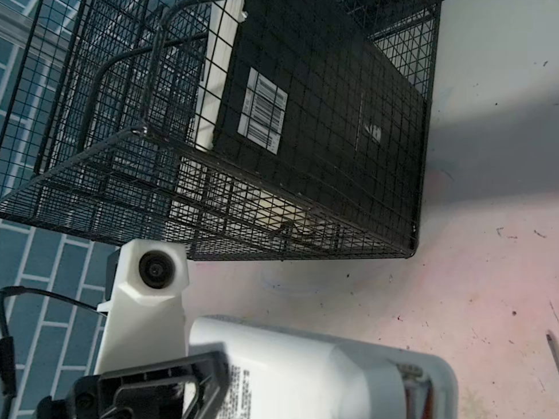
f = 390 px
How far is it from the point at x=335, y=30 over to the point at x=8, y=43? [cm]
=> 61.6 centimetres
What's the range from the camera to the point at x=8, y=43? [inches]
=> 27.9 inches
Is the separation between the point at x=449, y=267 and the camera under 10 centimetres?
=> nope
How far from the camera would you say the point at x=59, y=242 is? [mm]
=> 711 millimetres
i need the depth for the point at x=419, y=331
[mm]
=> 317 millimetres
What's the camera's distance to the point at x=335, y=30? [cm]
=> 29.4 centimetres
